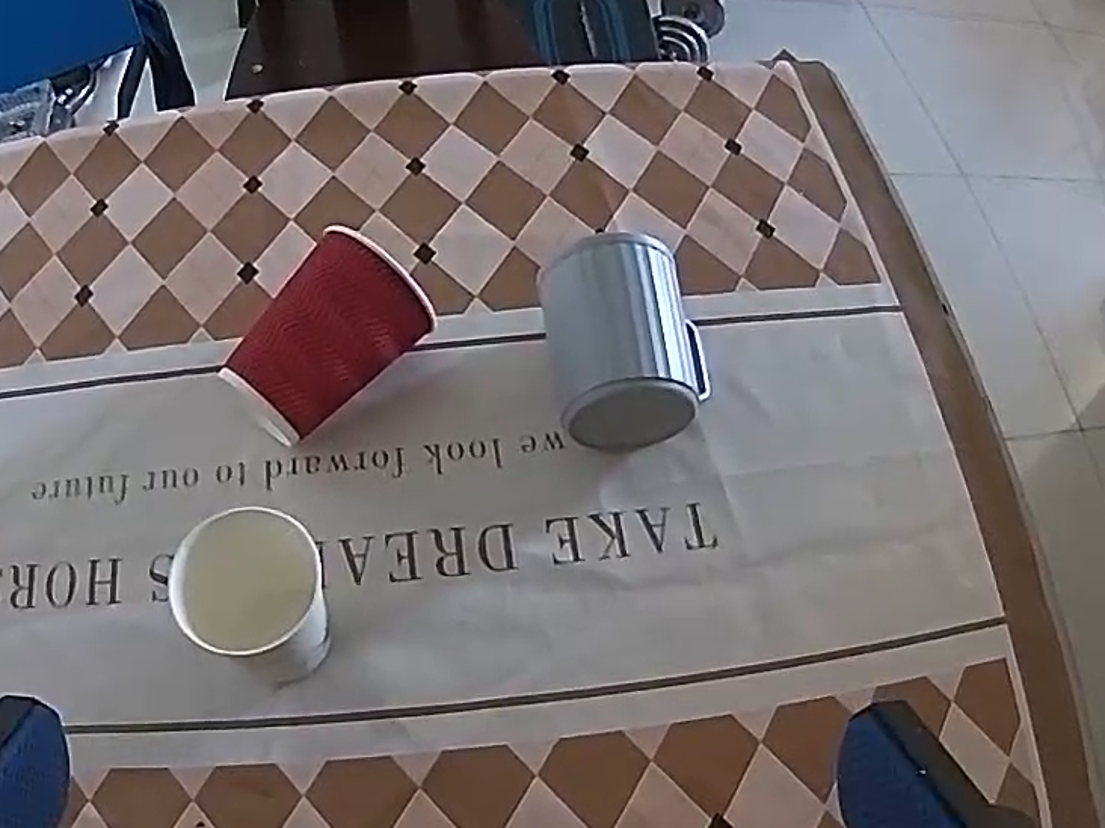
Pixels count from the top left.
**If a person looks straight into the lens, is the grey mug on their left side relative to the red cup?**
Yes.

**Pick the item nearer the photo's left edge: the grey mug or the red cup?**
The red cup.

